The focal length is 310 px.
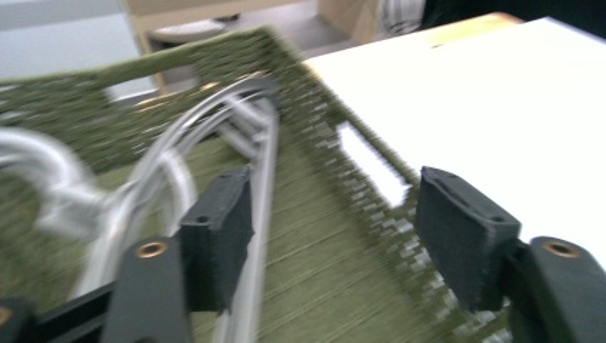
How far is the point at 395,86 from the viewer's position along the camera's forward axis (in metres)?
0.460

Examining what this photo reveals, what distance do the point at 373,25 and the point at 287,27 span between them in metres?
0.560

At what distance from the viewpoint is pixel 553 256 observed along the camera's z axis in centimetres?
6.2

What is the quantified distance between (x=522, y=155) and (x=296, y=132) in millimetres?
270

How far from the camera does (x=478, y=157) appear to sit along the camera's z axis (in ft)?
1.185

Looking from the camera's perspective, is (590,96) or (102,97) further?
(590,96)

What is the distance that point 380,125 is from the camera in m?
0.399

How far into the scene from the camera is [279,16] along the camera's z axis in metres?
2.096

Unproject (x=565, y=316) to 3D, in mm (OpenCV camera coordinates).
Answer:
(41, 23, 48)

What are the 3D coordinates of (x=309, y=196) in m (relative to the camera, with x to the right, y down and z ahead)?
(0.006, 0.025, 0.309)

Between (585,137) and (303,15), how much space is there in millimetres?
2039

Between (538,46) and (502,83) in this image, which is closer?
(502,83)

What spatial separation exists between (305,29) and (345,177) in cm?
192.8

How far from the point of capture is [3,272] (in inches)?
7.93

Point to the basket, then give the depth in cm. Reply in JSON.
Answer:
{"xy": [343, 207], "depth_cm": 29.4}

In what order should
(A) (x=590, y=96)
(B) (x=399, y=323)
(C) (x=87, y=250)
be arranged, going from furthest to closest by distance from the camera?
1. (A) (x=590, y=96)
2. (C) (x=87, y=250)
3. (B) (x=399, y=323)

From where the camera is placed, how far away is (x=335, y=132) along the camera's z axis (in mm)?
256

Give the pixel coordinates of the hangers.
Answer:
[163,177]

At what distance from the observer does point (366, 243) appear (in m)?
0.271
